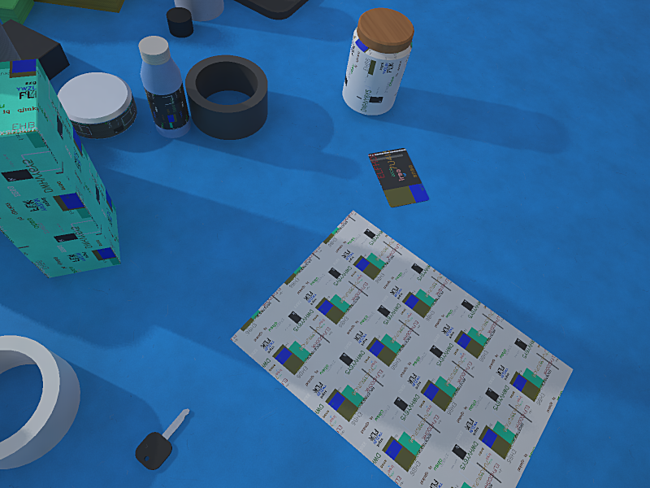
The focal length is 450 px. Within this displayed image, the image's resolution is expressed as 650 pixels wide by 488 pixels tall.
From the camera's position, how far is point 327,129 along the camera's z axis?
0.61 m

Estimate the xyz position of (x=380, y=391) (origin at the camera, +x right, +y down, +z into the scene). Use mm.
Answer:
(55, 146, 450)

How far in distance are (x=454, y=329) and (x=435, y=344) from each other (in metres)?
0.03

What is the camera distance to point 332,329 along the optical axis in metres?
0.47

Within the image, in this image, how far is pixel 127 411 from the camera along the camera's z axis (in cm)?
41.5

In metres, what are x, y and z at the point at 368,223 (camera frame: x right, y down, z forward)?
(0.052, -0.025, 0.544)

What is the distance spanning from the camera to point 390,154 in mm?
598

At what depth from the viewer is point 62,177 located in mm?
349

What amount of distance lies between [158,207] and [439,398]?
1.215 feet

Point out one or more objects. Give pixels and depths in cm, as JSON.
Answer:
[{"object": "bottle", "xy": [163, 88], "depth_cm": 50.2}, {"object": "key", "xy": [158, 445], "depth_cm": 40.2}, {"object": "can", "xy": [98, 105], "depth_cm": 53.8}, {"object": "cap", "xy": [179, 22], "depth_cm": 64.0}]

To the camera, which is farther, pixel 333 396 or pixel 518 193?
pixel 518 193

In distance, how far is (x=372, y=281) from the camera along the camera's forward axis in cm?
50.7

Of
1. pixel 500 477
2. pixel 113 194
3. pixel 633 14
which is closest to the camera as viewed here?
pixel 500 477

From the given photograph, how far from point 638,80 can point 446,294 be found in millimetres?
542

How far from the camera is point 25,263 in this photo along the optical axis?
18.57 inches

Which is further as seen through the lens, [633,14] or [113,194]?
[633,14]

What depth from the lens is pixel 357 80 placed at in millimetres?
582

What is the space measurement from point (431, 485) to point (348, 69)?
48.7 centimetres
